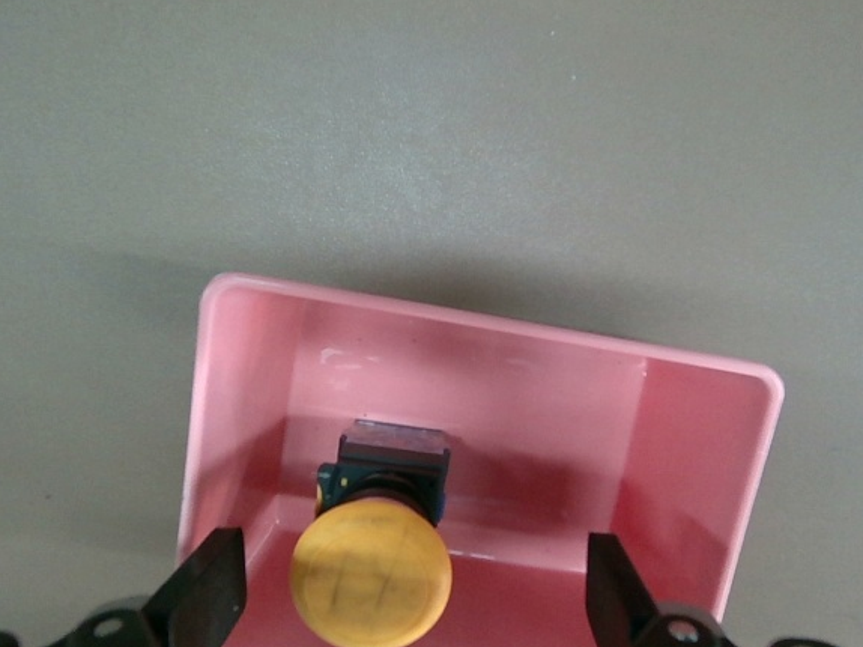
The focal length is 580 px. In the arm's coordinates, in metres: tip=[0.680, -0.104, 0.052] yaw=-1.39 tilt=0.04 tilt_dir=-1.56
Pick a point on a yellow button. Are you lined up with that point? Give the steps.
Yellow button: at (370, 583)
Going straight down, the gripper lands at: (421, 546)
Error right in the image: about -0.010 m
Error up in the image: about 0.006 m (as if seen from straight overhead; perspective puts the point's pixel below the landing spot)
Image right, in the arm's axes = (cos(yaw), sin(yaw)) = (cos(-1.39), sin(-1.39)) = (0.180, -0.984)
Image up, in the arm's axes = (-sin(yaw), cos(yaw)) = (0.984, 0.180)
Move = error right * image right + error up * image up = -0.010 * (0.180, -0.984) + 0.006 * (0.984, 0.180) = (0.004, 0.011) m
Goal = tip + move = (0.680, -0.104) + (0.004, 0.011) = (0.684, -0.093) m
Length of the move = sqrt(0.004^2 + 0.011^2) = 0.012 m
Lined up (within 0.02 m)? 0.012 < 0.02, so yes
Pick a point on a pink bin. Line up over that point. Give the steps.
Pink bin: at (696, 423)
Going straight down, the gripper lands at: (421, 546)
Error right in the image: about 0.086 m
Error up in the image: about 0.029 m
Image right, in the arm's axes = (cos(yaw), sin(yaw)) = (cos(-1.39), sin(-1.39)) = (0.180, -0.984)
Image up, in the arm's axes = (-sin(yaw), cos(yaw)) = (0.984, 0.180)
Move = error right * image right + error up * image up = 0.086 * (0.180, -0.984) + 0.029 * (0.984, 0.180) = (0.044, -0.079) m
Goal = tip + move = (0.680, -0.104) + (0.044, -0.079) = (0.724, -0.183) m
Length of the move = sqrt(0.044^2 + (-0.079)^2) = 0.090 m
Lined up before moving (within 0.02 m)? 0.090 >= 0.02, so no
